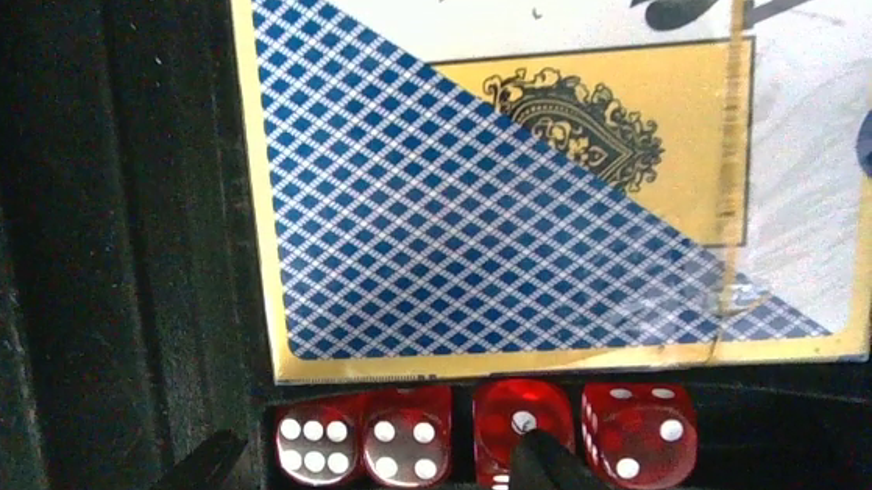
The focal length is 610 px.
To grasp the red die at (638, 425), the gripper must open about 0.018 meters.
